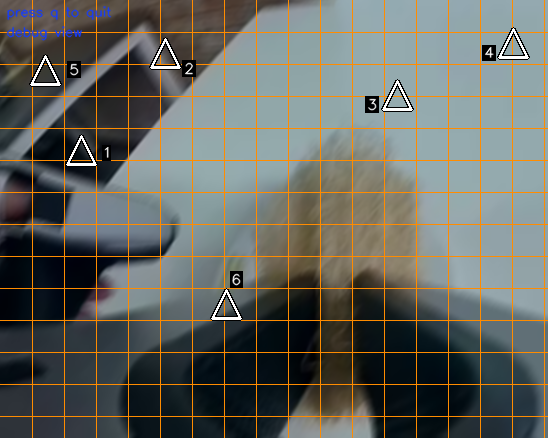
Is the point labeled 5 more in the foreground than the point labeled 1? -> Yes
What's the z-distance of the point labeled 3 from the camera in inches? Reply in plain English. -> Looks like 10.4 inches.
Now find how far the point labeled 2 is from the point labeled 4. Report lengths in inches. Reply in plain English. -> The distance is about 41.4 inches.
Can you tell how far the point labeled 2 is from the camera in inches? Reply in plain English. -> The depth is 38.9 inches.
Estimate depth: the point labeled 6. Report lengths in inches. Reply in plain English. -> It's about 3.6 inches away.
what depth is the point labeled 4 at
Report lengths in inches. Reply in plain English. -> Around 9.5 inches.
